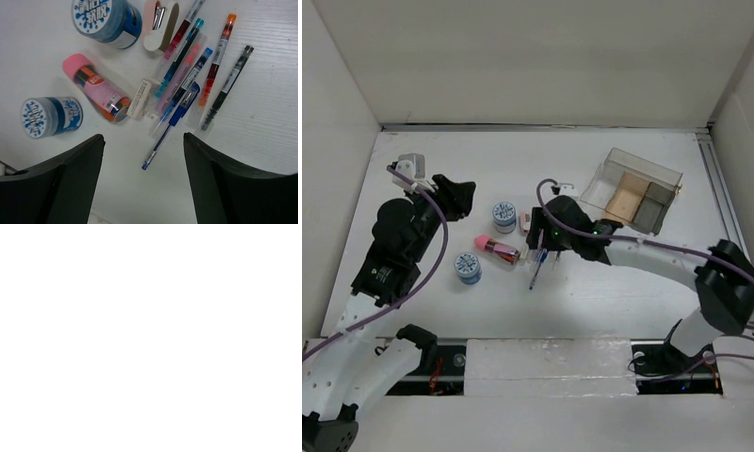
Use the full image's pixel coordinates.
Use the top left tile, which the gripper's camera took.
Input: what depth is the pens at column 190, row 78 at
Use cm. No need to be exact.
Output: 24 cm
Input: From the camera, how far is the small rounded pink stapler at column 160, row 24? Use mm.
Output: 225 mm
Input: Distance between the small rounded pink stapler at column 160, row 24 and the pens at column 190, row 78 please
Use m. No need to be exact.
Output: 0.08 m
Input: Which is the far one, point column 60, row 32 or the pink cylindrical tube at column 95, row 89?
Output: point column 60, row 32
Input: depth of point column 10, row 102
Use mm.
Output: 408 mm
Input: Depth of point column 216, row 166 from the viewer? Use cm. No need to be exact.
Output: 8 cm
